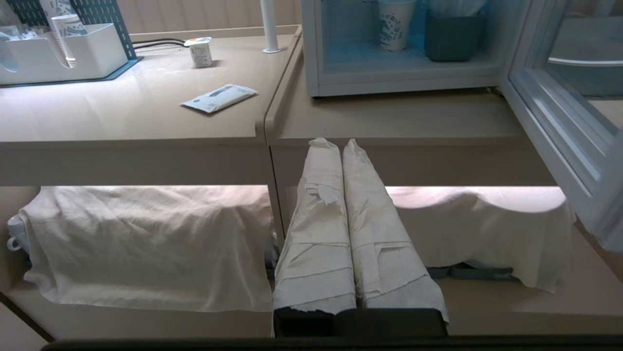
Input: Please identify which of pixel x=170, y=96 and pixel x=73, y=260 is nearest the camera.
Output: pixel x=170, y=96
Input: How much further from the camera does pixel x=42, y=238 appear to be than pixel x=85, y=167? Round it. Write numbers in words.
Output: thirty centimetres
Input: Quick one: depth of pixel x=268, y=184? Round it. Write numbers in words.
Output: fifty-seven centimetres
Input: How far away does pixel x=217, y=105 sit from the point where this was shot? Round it. Write numbers in words.
Output: fifty-eight centimetres
Input: Depth estimate for pixel x=197, y=267, please. Round it. Write numbers in words.
Output: eighty-three centimetres
